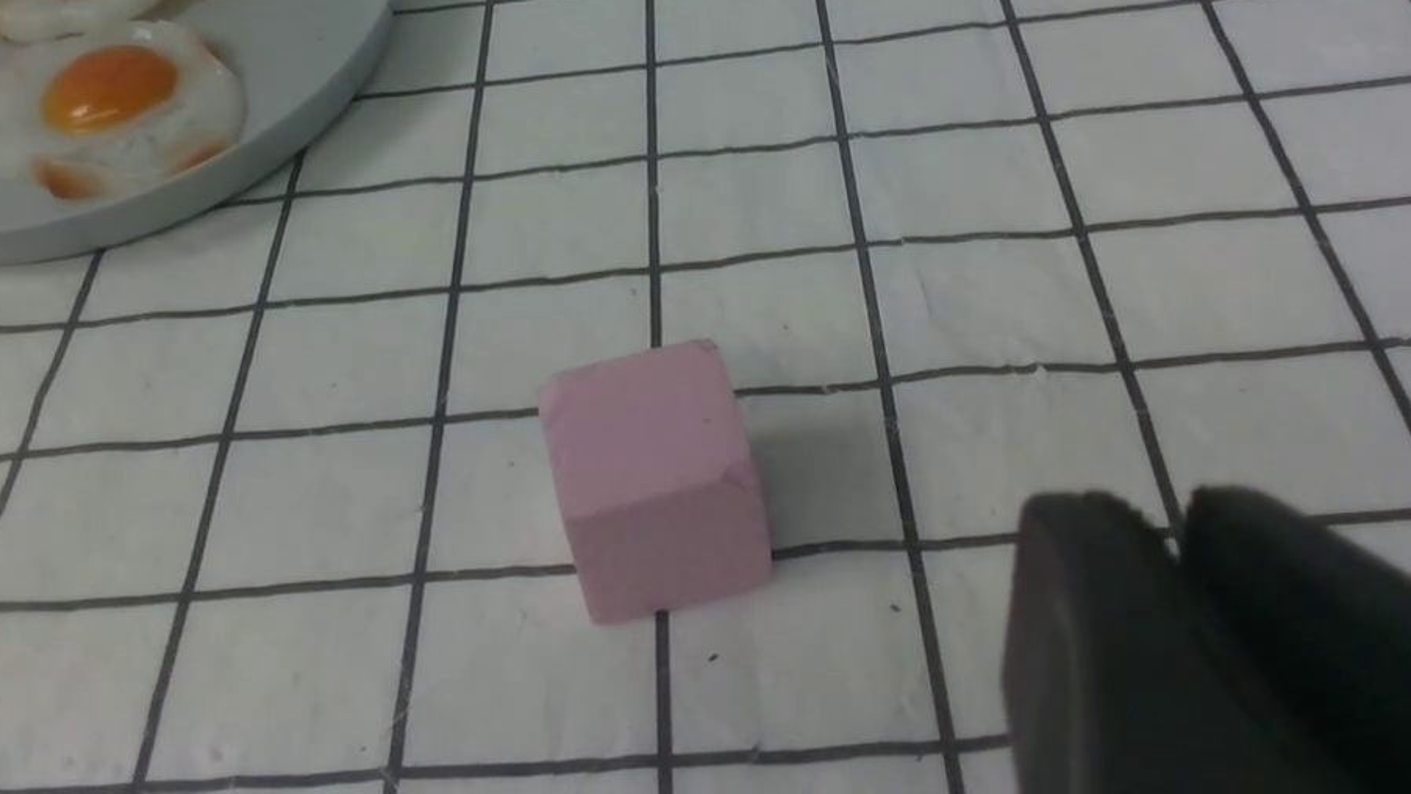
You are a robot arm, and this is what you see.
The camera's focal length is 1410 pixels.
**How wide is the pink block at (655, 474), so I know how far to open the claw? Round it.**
0.03 m

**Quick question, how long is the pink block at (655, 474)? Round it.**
0.05 m

